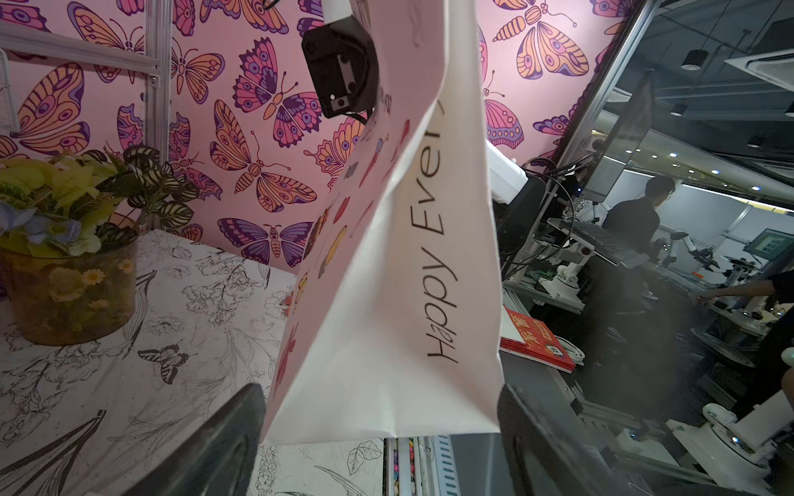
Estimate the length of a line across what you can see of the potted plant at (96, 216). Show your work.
Actual size ~ 31.6 cm
Opposite edges: (90, 150), (109, 332)
Size in pixels = sqrt((109 - 90)**2 + (332 - 150)**2) = 183 px
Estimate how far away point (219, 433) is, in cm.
6.9
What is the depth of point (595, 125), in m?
0.651
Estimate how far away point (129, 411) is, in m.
0.408
